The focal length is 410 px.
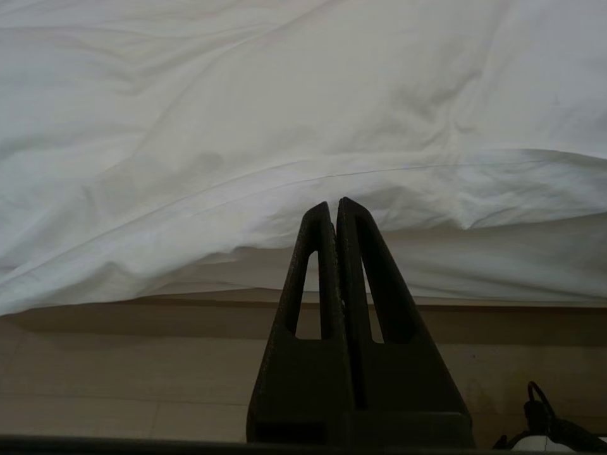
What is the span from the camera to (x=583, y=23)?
33.9 centimetres

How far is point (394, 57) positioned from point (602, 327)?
0.83 metres

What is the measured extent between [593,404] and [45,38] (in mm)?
1015

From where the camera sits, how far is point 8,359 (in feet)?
2.96

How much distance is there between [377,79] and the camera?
29.9cm

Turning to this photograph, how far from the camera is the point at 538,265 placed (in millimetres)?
466

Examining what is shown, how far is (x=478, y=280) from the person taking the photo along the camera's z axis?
0.50 m

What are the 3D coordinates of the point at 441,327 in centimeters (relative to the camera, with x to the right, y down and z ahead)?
(28.7, 20.9, 86.4)

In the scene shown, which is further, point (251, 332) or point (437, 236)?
point (251, 332)

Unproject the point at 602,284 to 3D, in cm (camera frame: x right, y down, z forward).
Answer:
(34.9, 6.6, 48.4)

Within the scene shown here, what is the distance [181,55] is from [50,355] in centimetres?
81.5

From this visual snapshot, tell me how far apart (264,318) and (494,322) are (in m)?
0.49

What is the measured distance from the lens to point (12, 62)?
0.39 metres

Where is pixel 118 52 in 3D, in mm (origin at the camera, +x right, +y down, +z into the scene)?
(-179, -169, 394)

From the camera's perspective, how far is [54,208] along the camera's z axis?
1.141 feet

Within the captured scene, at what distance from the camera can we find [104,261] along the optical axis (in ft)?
1.01

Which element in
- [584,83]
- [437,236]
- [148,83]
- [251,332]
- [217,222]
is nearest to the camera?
[217,222]

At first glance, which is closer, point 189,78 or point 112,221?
point 112,221

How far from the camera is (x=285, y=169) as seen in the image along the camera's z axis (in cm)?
27.6

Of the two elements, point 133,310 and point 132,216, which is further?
point 133,310

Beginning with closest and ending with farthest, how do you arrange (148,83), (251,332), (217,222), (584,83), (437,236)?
(217,222) < (584,83) < (148,83) < (437,236) < (251,332)

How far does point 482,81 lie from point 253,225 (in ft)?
0.72

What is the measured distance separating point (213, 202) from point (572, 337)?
0.86 metres
